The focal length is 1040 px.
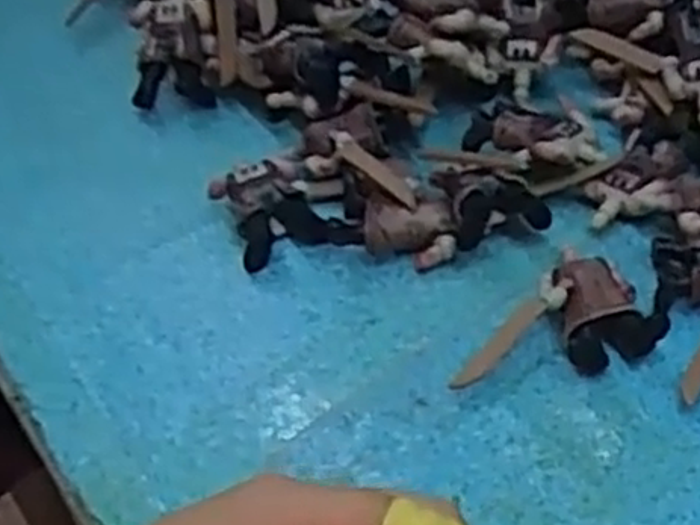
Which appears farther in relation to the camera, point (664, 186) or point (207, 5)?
point (207, 5)

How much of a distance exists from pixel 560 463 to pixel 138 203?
226 millimetres

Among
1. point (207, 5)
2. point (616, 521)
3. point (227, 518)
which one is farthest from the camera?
point (207, 5)

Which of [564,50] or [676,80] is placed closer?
[676,80]

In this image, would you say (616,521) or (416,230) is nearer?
(616,521)

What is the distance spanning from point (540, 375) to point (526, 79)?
16.1 cm

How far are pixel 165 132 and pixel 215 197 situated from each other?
7.2 cm

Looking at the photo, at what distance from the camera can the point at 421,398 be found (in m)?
0.38

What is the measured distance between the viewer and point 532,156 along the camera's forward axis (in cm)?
42.7

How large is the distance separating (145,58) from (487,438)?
26.8 cm

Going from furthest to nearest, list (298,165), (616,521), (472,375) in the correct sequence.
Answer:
(298,165), (472,375), (616,521)

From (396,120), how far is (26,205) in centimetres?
17.3

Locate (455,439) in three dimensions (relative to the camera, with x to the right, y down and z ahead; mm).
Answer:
(37, 62, 365)

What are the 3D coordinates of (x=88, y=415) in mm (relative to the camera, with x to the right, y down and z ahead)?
(-92, 56, 403)

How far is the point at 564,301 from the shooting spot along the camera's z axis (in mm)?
378

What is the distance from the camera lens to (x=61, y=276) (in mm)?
460

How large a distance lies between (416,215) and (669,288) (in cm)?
10.5

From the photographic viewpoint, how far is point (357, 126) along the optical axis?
0.46 meters

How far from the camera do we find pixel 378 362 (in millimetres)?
395

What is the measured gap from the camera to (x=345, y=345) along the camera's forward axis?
405 mm

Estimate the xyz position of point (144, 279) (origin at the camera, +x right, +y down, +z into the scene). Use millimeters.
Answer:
(-80, 7, 447)

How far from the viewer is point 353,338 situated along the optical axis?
40.6 cm

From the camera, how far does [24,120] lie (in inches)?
21.85
